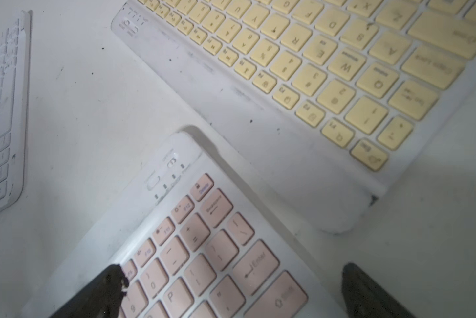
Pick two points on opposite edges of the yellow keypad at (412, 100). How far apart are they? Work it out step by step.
Actual size ≈ 1.5 cm
Edge pixels: (405, 113), (421, 85)
Apparent size = √((421 - 405)² + (113 - 85)²) = 32 px
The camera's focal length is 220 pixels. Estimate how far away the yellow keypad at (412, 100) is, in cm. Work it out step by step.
Depth = focal length × actual size / apparent size = 220 × 1.5 / 32 = 10.3 cm
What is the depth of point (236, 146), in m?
0.12
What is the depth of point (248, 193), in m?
0.12
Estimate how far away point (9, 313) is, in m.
0.16
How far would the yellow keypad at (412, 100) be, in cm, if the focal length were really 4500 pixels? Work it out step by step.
Depth = focal length × actual size / apparent size = 4500 × 1.5 / 32 = 210.9 cm
